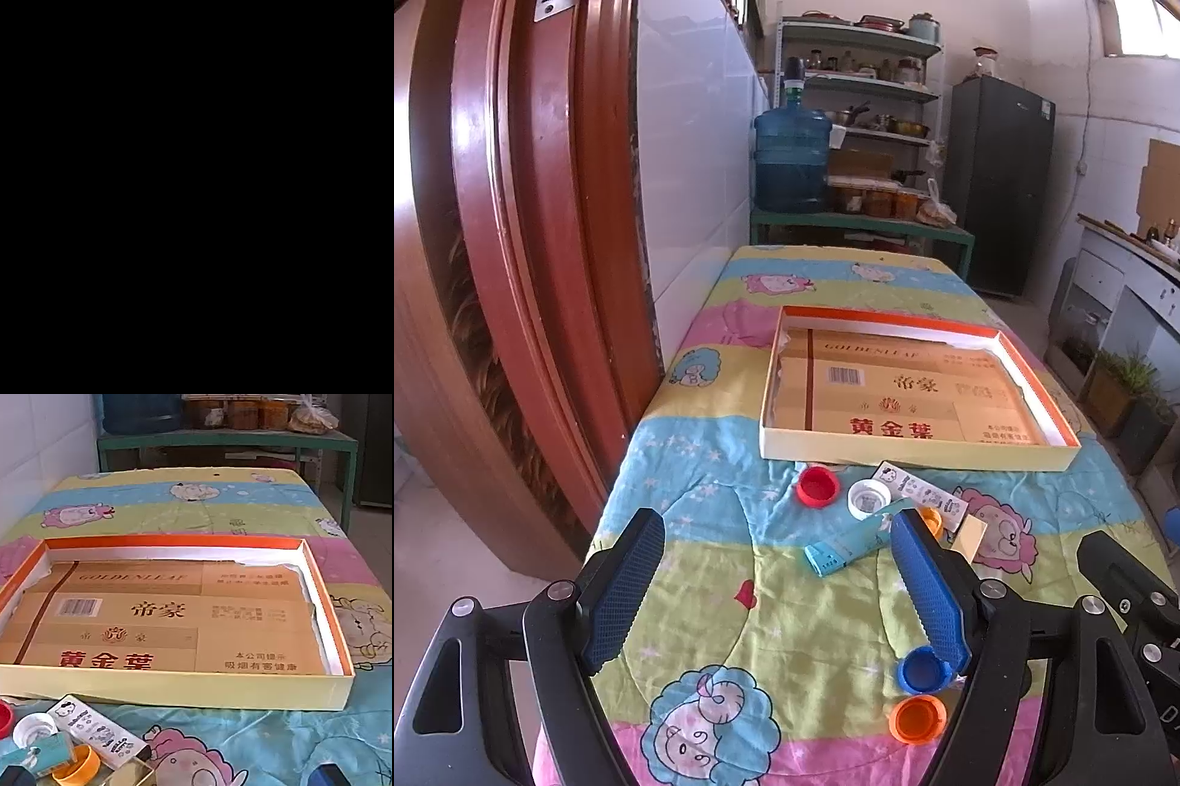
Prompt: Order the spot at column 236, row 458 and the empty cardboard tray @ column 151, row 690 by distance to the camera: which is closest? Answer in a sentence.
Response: For the spot at column 236, row 458 versus the empty cardboard tray @ column 151, row 690, closer to the camera is the empty cardboard tray @ column 151, row 690.

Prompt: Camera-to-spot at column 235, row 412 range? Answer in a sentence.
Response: The distance between the lens and the spot at column 235, row 412 is 126.6 centimetres.

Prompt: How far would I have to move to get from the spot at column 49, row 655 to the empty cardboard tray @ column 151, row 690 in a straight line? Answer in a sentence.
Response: The real-world distance between the spot at column 49, row 655 and the empty cardboard tray @ column 151, row 690 is approximately 10.7 centimetres.

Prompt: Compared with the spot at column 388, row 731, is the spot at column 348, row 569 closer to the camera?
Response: No

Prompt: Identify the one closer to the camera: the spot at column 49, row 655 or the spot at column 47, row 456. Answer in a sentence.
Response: Between the spot at column 49, row 655 and the spot at column 47, row 456, the one that comes first in depth is the spot at column 49, row 655.

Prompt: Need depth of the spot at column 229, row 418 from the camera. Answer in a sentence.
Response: From the look of it, the spot at column 229, row 418 is 127.5 centimetres from the camera.

